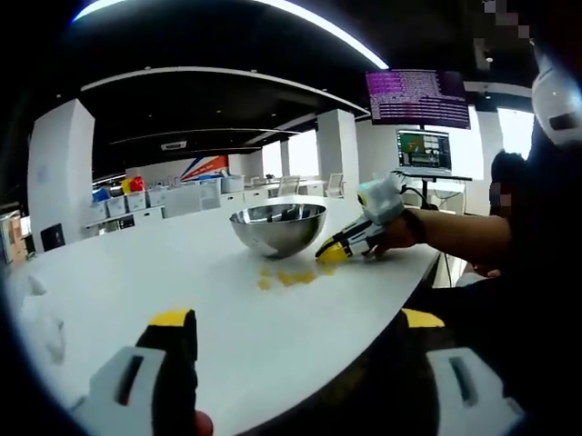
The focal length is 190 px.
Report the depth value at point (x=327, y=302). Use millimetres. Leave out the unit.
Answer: 236
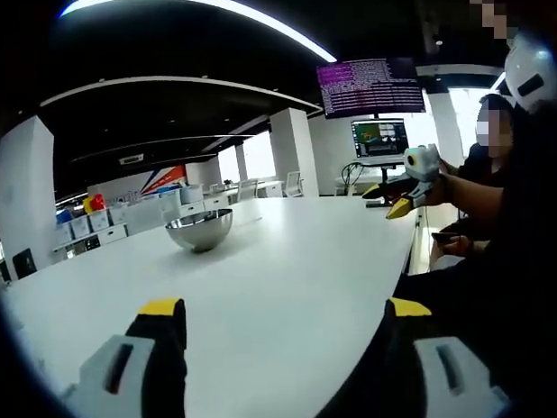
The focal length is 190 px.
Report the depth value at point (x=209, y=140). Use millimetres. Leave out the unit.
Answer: 5699
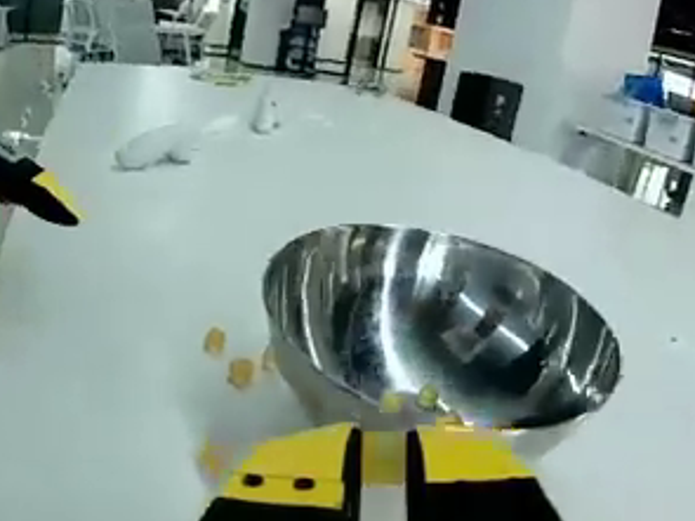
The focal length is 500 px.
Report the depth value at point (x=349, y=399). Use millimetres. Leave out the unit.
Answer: 195
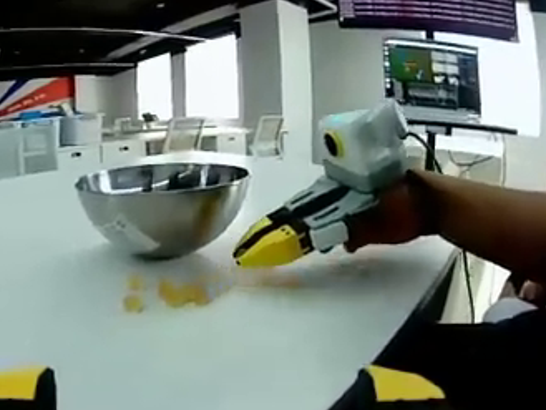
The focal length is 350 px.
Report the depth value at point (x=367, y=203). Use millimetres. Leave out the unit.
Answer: 314
